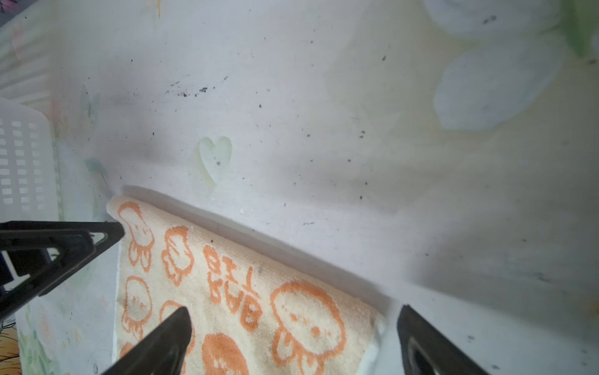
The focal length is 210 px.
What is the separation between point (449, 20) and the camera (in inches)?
3.64

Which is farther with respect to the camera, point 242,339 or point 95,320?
point 95,320

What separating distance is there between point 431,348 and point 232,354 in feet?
0.481

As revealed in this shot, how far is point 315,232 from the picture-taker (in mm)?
130

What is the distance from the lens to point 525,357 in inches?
3.61

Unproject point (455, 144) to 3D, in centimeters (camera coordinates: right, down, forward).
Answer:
(7.4, -2.3, 9.5)

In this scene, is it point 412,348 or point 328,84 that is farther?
point 328,84

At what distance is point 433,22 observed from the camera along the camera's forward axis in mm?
95

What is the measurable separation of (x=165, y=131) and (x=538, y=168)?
237mm

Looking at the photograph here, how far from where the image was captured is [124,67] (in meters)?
0.200

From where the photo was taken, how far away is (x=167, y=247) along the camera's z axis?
18.4 cm

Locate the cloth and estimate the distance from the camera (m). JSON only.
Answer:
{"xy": [242, 302], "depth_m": 0.151}

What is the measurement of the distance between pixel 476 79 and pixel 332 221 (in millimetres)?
90

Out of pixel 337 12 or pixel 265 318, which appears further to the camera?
pixel 265 318

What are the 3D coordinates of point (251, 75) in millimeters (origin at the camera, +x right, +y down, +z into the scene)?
(-28, -76, 139)

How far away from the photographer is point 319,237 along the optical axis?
12.9 centimetres

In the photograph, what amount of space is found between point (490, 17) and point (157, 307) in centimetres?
30.3

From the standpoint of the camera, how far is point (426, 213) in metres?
0.103
